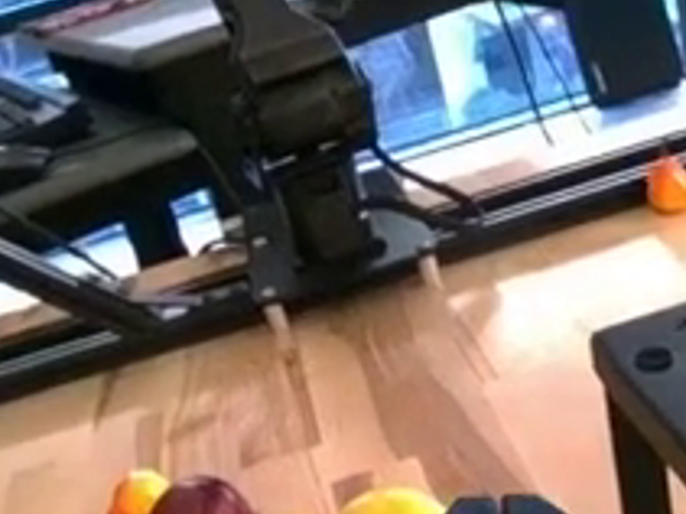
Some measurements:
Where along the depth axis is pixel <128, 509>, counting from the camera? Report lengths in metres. 0.485
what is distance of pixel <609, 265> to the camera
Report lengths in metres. 0.649
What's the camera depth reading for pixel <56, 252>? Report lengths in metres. 0.980
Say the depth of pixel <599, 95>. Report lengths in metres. 3.481
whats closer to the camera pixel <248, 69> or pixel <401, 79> pixel <248, 69>
